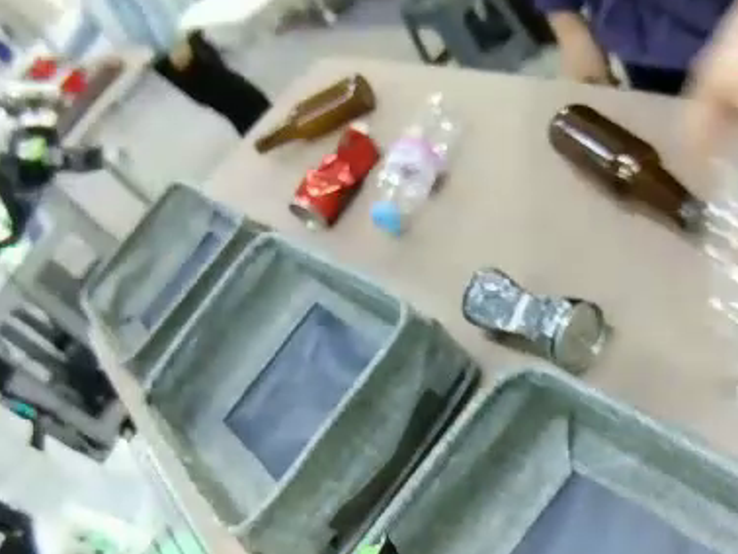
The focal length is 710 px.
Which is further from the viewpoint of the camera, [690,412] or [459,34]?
[459,34]

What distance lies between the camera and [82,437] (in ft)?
8.224

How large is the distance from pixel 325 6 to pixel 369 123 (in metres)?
3.187

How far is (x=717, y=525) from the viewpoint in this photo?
1.176ft

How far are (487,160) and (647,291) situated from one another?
26.7 cm

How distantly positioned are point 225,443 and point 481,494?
0.309 metres

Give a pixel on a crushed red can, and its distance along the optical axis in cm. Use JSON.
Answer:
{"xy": [332, 176], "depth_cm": 79.7}

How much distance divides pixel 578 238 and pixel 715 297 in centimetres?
15.2

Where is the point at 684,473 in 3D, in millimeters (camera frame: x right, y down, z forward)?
(181, 112, 373)

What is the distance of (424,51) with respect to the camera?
252.1 cm

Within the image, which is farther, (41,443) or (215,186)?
(215,186)

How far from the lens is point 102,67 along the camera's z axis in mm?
2340

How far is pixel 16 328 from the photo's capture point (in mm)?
2450

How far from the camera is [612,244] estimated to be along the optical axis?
1.787ft

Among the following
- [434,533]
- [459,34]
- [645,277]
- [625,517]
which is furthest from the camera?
[459,34]

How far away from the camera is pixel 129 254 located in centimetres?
97.7

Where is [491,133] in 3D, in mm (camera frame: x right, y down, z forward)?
(126, -153, 736)

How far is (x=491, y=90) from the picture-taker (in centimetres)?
79.2

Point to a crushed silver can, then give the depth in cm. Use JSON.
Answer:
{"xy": [530, 315], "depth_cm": 49.8}
